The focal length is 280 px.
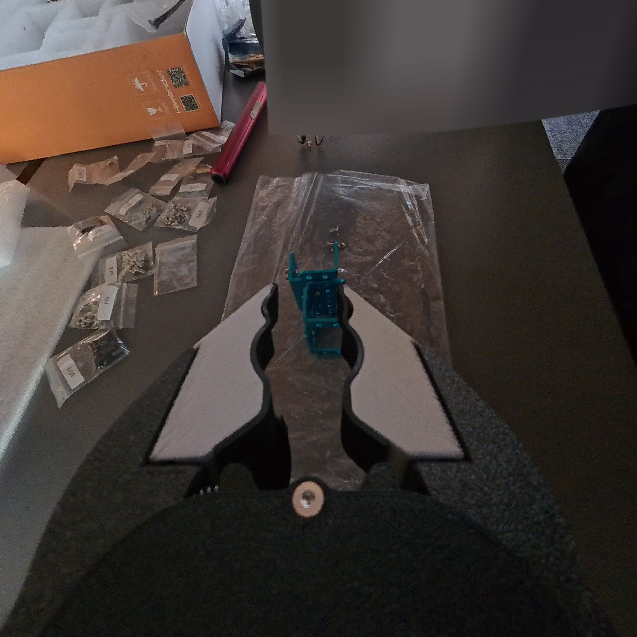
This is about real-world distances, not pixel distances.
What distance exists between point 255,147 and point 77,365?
0.28 meters

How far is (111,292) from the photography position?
238 millimetres

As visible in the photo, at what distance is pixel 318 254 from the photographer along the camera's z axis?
0.825 ft

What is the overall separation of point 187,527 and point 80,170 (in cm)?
42.8

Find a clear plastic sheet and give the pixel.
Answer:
[377, 214]

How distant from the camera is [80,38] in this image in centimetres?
33.5

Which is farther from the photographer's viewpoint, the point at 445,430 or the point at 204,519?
the point at 445,430

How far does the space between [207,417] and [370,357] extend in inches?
1.96

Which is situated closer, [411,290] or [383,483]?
[383,483]

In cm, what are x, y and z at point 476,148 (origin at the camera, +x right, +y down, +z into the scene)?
(16.1, -17.4, 29.2)

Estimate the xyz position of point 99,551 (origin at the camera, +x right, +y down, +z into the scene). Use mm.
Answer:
(-37, 39, 48)

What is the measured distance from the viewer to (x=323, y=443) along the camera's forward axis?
0.611 feet

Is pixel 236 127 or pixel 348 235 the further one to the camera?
pixel 236 127

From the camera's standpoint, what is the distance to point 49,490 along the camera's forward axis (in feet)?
0.61

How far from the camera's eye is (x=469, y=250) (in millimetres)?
241

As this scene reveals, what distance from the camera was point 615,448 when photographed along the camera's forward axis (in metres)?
0.17

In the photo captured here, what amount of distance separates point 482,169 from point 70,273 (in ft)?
1.33

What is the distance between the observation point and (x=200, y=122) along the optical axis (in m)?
0.33

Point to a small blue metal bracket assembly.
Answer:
[318,306]
